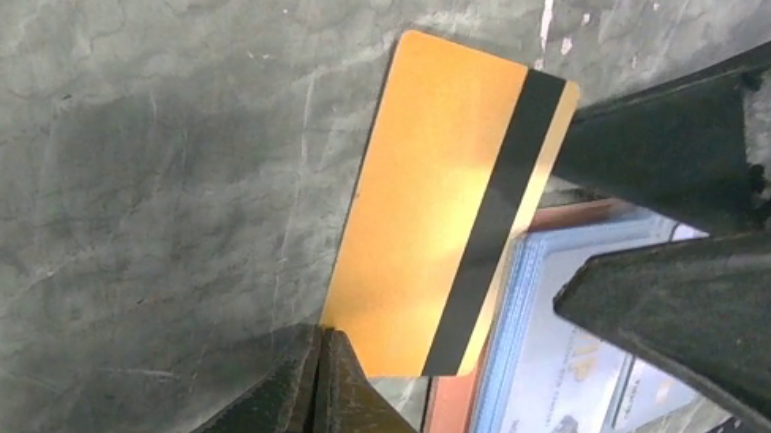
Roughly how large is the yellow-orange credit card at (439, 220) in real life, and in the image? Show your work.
Real size ≈ 8.5 cm
Endpoints: (389, 375), (493, 56)
Size in pixels = √((493 - 389)² + (375 - 56)²) = 336 px
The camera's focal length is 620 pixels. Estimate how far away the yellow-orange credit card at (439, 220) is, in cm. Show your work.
Depth = focal length × real size / size in pixels = 620 × 8.5 / 336 = 15.7 cm
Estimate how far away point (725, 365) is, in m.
0.11
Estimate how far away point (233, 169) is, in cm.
12.4
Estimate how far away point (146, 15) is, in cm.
10.4
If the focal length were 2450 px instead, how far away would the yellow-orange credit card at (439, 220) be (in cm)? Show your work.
Depth = focal length × real size / size in pixels = 2450 × 8.5 / 336 = 62.0 cm
